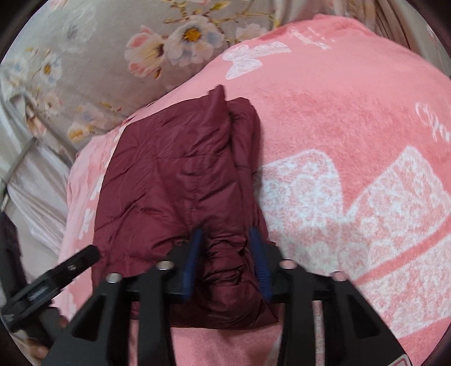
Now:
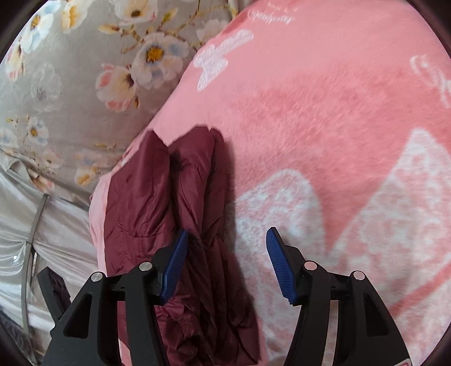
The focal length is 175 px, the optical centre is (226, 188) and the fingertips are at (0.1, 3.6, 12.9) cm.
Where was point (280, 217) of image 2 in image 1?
[307, 181]
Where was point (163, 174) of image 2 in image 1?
[226, 119]
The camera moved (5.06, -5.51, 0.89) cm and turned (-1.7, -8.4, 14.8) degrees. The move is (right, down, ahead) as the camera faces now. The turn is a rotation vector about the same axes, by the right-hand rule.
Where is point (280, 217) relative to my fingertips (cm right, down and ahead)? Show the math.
Match in image 1: (307, 181)
Lens distortion: small
Corrected for the turn = (307, 181) rotated by (1.7, 8.4, -14.8) degrees = (335, 149)
Disparity in y = 149 - 217 = -68 px
Pixels from centre = 149 - 188 = -39 px
Depth = (focal length * move down - pixels from centre * move ahead) / disparity = (175 * (-5.51) - (-39) * 0.89) / (-68) = (-964.25 - (-34.71)) / (-68) = -929.54 / (-68) = 13.7 cm
Right of the camera ≈ 4.4 cm
Down from the camera ≈ 2.3 cm
From the fingertips = (right, down, depth) - fingertips = (4.4, 2.3, 13.7) - (0.1, 3.6, 12.9) = (4.3, -1.3, 0.8) cm
Between the fingers? maybe
